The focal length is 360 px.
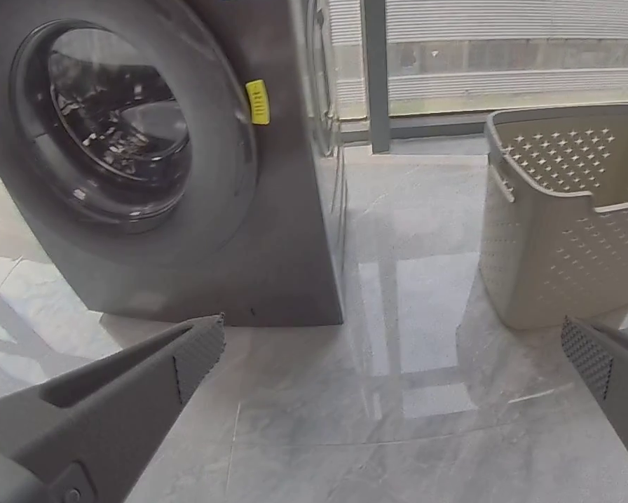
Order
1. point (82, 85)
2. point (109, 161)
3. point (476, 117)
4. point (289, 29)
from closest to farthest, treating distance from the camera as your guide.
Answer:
point (289, 29) → point (82, 85) → point (109, 161) → point (476, 117)

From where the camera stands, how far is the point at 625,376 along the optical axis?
72 mm

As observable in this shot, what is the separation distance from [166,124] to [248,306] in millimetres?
363

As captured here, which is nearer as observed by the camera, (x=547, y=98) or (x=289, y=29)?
(x=289, y=29)

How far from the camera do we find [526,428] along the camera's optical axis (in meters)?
0.532

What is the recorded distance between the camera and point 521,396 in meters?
0.569

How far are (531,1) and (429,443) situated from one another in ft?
3.974

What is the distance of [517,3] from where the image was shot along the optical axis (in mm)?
833

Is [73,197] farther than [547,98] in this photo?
No

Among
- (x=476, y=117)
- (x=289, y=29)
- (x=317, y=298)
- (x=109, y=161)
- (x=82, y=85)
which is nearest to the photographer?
(x=289, y=29)

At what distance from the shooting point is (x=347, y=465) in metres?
0.566

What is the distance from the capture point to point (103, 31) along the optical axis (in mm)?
368

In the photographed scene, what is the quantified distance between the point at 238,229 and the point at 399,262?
1.357ft

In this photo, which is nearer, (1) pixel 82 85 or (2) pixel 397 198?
(1) pixel 82 85

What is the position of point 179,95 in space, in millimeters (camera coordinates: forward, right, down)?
(405, -168, -176)

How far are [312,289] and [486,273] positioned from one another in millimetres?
356

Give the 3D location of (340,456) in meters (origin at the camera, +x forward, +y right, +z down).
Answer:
(0.578, 0.031, 0.330)

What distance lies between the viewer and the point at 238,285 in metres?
0.657

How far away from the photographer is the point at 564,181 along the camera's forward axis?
64.3 centimetres

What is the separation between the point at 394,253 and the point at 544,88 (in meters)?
0.880

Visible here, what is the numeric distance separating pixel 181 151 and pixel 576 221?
0.563 metres

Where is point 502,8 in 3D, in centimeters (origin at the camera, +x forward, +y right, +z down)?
(85.2, 57.5, -73.0)

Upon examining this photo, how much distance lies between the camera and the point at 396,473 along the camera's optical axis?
1.777 ft
